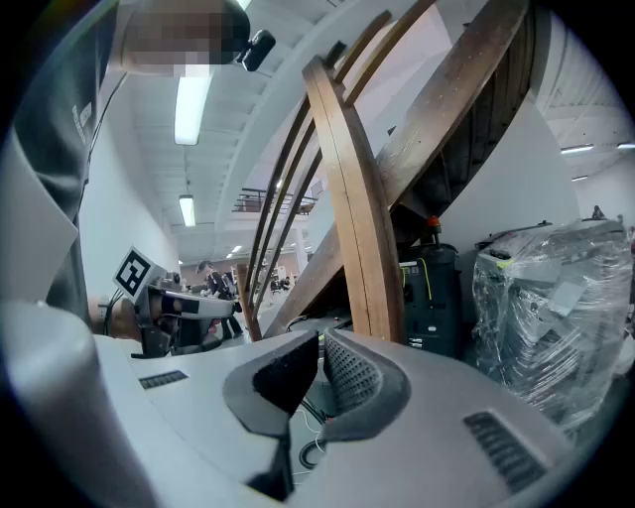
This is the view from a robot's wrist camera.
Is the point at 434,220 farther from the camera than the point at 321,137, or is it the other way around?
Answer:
The point at 434,220.
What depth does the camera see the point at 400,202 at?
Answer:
~60.2 cm.
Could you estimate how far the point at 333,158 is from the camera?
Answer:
~54.8 cm.
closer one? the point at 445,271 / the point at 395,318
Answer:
The point at 395,318.
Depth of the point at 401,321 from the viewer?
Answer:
~52.3 cm.
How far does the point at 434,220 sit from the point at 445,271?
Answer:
~35.9 cm.
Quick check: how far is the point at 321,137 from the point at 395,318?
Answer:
~82.0 cm.
